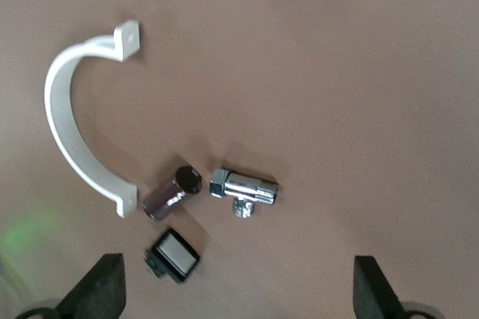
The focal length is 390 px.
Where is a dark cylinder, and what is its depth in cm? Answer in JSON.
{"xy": [170, 191], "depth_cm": 36.1}
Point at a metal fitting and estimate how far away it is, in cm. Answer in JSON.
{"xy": [244, 188], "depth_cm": 33.9}
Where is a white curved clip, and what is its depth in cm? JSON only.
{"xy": [74, 125], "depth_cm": 40.0}
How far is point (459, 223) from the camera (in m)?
0.30
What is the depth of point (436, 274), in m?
0.33
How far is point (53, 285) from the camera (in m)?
0.56
